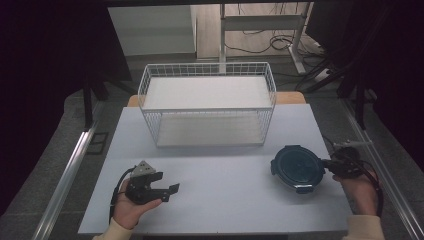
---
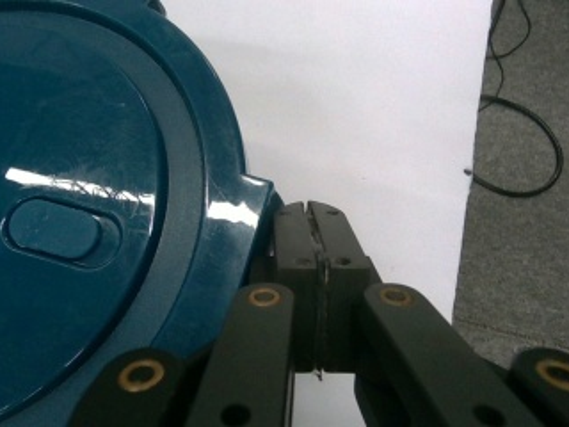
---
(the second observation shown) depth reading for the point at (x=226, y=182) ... 10 cm
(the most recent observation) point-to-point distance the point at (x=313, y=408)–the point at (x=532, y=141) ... 114 cm
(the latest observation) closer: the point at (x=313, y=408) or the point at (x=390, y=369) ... the point at (x=390, y=369)
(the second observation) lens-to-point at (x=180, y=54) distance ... 12 cm
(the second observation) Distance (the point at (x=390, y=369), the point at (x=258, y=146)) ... 13 cm
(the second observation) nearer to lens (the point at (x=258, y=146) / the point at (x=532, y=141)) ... the point at (x=258, y=146)
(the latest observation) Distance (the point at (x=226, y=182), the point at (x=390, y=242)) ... 9 cm
